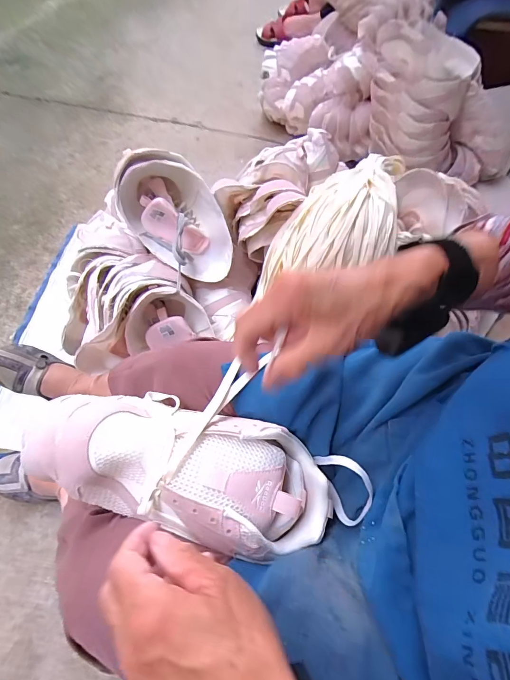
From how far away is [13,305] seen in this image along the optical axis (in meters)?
0.873

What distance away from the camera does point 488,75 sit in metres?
1.033

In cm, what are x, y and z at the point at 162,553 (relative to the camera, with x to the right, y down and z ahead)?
(-5.7, 13.2, 21.5)

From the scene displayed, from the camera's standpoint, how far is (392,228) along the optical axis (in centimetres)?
51.9

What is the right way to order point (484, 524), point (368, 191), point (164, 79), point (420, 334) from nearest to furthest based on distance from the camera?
point (484, 524) → point (420, 334) → point (368, 191) → point (164, 79)

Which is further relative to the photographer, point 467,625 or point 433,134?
point 433,134

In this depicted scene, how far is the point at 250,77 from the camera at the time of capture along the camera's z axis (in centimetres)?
136.5

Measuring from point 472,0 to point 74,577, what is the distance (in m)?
1.696

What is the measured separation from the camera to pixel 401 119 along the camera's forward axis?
83.7cm

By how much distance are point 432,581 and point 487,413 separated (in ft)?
0.393

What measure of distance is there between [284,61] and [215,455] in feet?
4.345

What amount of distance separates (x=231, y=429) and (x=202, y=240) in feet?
1.527

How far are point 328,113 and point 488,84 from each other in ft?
1.728

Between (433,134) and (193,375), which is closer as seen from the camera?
(193,375)

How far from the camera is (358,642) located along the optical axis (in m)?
0.253

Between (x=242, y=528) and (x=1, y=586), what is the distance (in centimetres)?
60.7

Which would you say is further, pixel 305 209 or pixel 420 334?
pixel 305 209

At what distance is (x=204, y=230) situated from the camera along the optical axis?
0.682 metres

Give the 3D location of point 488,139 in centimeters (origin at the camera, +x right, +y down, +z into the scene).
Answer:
(63.0, -54.1, 93.8)

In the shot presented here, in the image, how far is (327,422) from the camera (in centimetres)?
34.9

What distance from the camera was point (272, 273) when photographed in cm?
59.5

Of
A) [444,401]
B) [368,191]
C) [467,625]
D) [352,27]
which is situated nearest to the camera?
[467,625]

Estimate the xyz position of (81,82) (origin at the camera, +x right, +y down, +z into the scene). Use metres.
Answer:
(-0.709, -1.053, 1.419)
